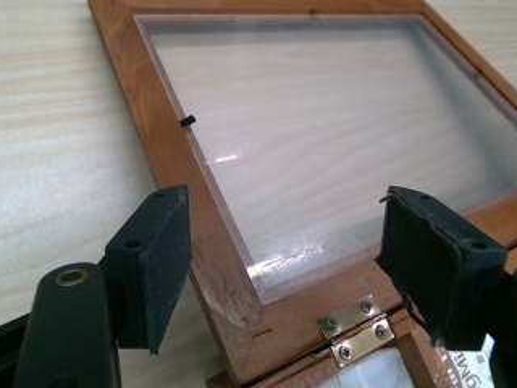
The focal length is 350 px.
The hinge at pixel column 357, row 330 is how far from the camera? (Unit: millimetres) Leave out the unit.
115
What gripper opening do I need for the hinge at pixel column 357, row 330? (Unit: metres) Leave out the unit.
0.015
